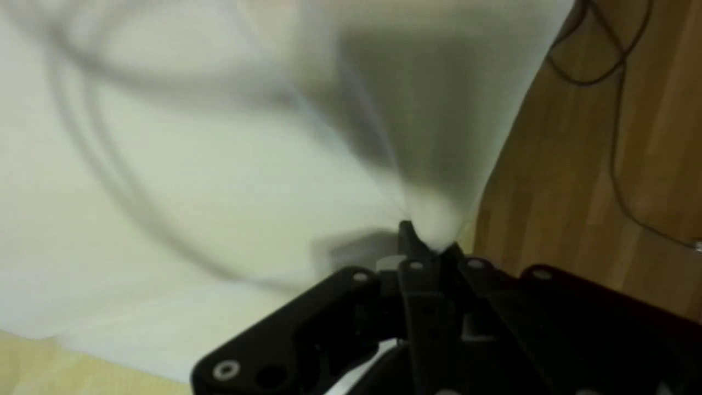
Guess how far point (670, 191) is from the lens. Answer: 47.8 inches
How big is the depth gap between point (19, 364) and point (219, 360)? Answer: 16.2 inches
whether point (657, 54) is farther from the viewer than point (618, 223)
Return a boolean. Answer: false
